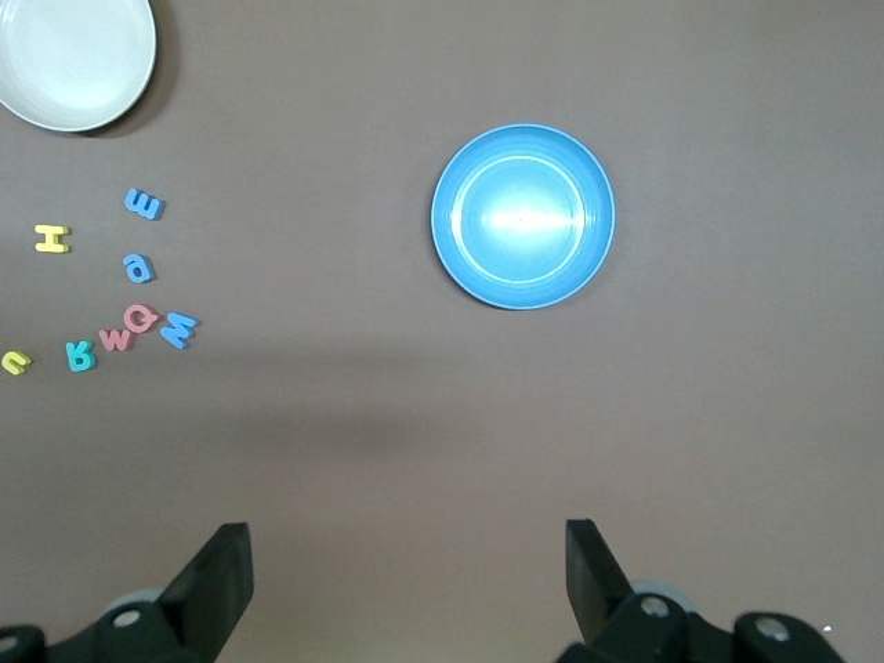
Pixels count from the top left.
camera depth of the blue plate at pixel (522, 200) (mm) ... 592
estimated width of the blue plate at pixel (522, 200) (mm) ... 197
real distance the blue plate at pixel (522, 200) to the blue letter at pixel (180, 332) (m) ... 0.417
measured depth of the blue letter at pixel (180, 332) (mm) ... 612
